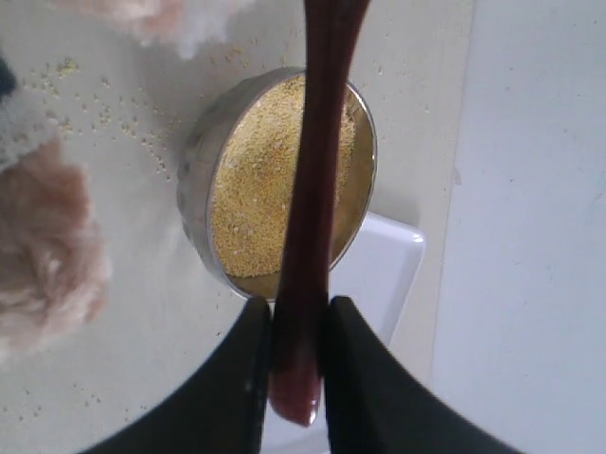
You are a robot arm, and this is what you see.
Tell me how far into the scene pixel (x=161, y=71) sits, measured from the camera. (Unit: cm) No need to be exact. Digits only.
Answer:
25
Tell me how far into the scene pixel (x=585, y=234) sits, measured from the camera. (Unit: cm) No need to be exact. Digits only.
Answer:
47
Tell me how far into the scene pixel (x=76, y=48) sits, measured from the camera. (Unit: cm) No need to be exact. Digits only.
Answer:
22
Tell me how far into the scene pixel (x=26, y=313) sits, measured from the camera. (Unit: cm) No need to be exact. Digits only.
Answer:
10
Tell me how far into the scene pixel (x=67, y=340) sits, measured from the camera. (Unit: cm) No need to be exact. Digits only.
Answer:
26
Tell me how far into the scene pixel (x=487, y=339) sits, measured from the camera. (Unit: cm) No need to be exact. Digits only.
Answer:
60
